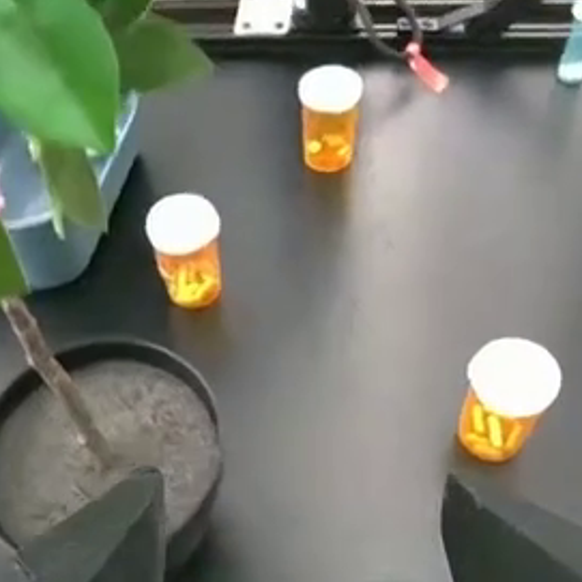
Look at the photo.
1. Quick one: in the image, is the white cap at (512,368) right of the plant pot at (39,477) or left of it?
right
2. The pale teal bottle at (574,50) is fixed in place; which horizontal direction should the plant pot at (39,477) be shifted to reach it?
right
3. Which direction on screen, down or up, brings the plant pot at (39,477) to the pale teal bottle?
up
